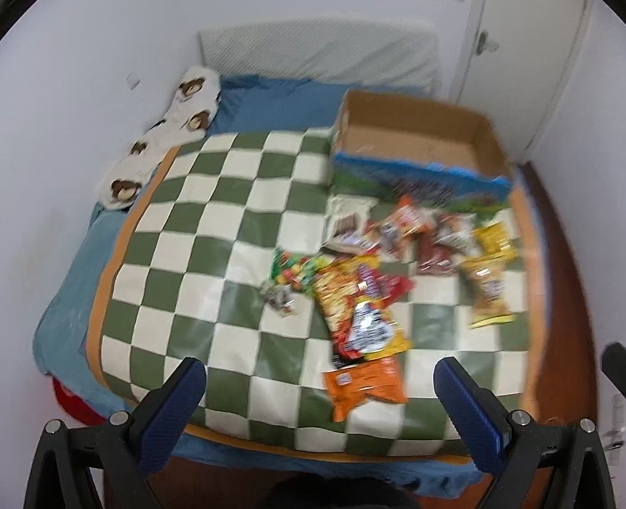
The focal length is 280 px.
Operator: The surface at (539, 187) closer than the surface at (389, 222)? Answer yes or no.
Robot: No
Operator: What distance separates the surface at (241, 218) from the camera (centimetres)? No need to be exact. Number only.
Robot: 45
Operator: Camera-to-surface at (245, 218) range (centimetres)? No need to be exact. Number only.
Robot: 45
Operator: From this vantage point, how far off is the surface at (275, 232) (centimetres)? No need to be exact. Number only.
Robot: 44
